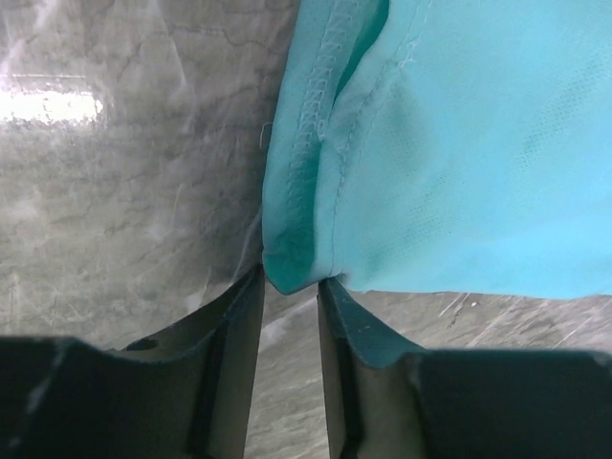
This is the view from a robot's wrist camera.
### Pick the nearer of the spot at (145, 298) and the spot at (498, 34).
A) the spot at (145, 298)
B) the spot at (498, 34)
B)

### Pick the nearer of the spot at (469, 173) and the spot at (106, 426).
A) the spot at (469, 173)
B) the spot at (106, 426)
B)

### Pick the nearer of the spot at (610, 132) and the spot at (251, 410).
A) the spot at (610, 132)
B) the spot at (251, 410)
A)

### What is the direct line distance between the spot at (610, 132) and the spot at (498, 34)?
A) 3.5cm
B) 7.2cm
C) 1.7cm
D) 14.7cm
B)

